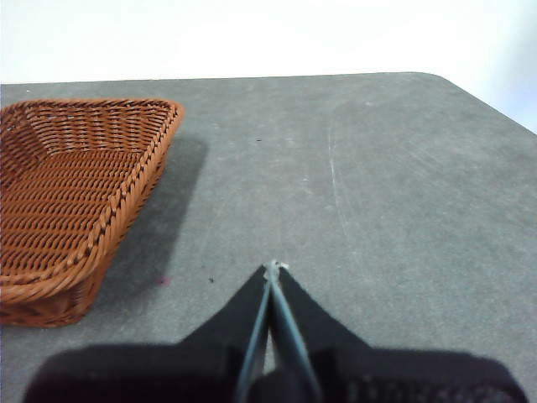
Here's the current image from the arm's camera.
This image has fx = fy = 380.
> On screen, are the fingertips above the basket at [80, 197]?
No
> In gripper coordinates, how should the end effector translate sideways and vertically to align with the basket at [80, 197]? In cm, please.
Left by 18.3 cm, down by 5.5 cm
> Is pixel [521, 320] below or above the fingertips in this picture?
Below
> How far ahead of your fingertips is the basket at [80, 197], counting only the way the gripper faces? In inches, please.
8.6 in
